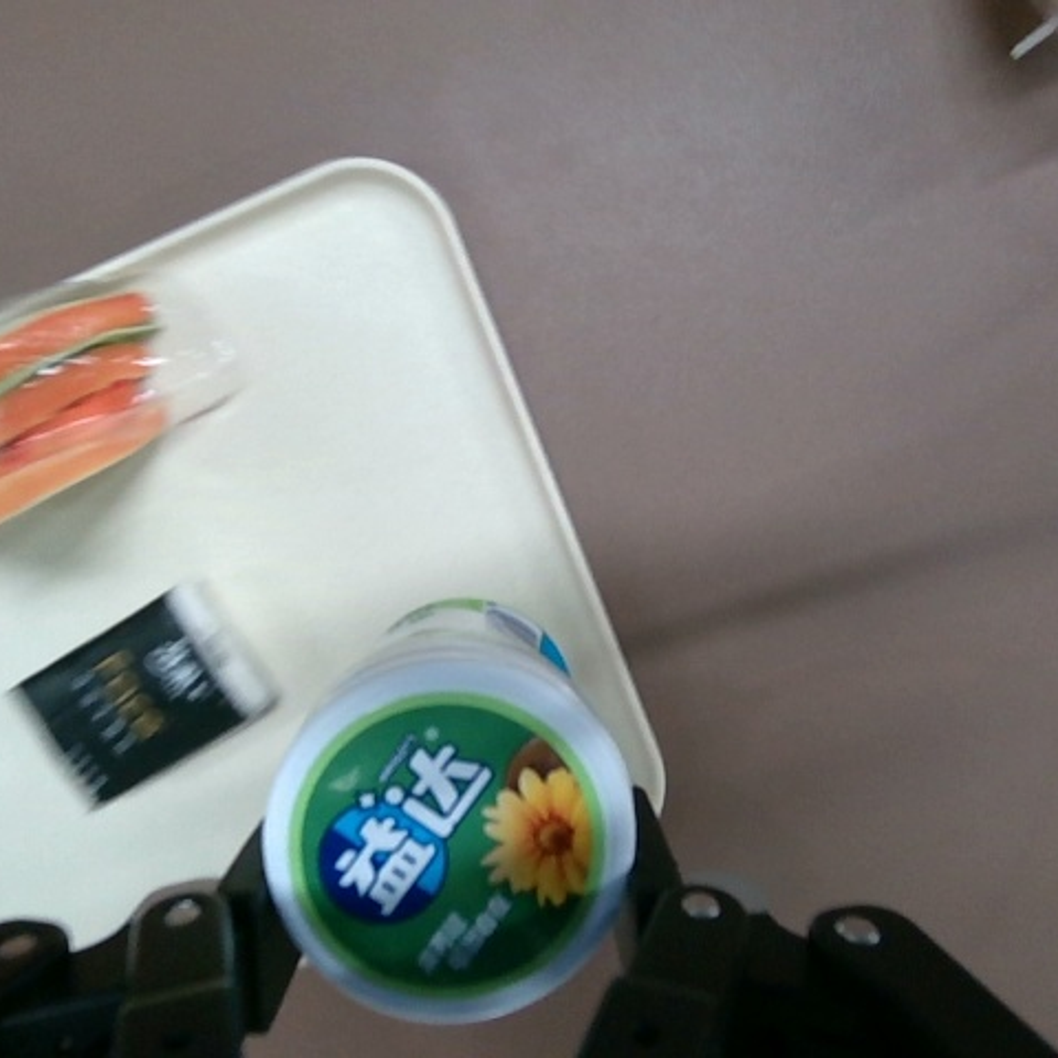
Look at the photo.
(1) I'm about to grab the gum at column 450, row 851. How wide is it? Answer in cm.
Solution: 5.3 cm
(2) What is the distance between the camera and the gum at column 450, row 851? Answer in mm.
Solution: 122 mm
